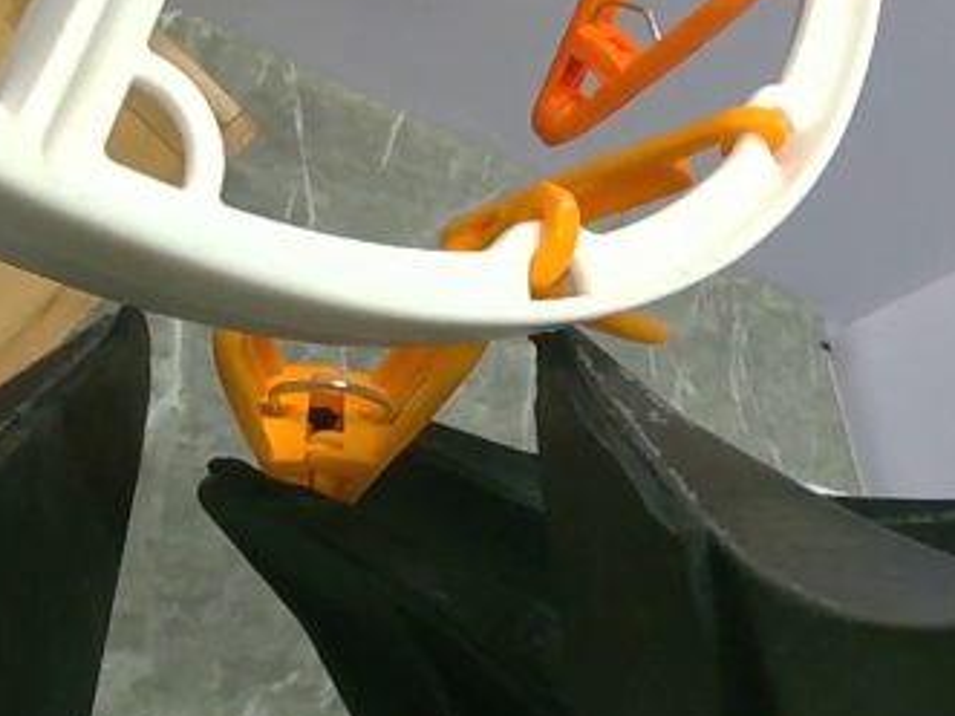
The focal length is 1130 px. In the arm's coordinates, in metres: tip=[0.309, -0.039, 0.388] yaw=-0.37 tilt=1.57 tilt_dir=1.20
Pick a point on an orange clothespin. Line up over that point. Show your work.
Orange clothespin: at (321, 431)
Where the gripper would land: (340, 343)
Gap right in the picture ~ 0.015 m
Gap up in the picture ~ 0.004 m
Picture right, in the arm's axes = (cos(yaw), sin(yaw)) = (cos(-0.37), sin(-0.37)) = (0.932, -0.362)
Picture up, in the arm's axes = (-sin(yaw), cos(yaw)) = (0.362, 0.932)
Move = gap right * picture right + gap up * picture up = 0.015 * (0.932, -0.362) + 0.004 * (0.362, 0.932) = (0.015, -0.002) m
Goal = tip + move = (0.309, -0.039) + (0.015, -0.002) = (0.324, -0.041) m
Distance to move = sqrt(0.015**2 + (-0.002)**2) = 0.015 m
Already lined up (within 0.02 m)? 0.015 < 0.02, so yes
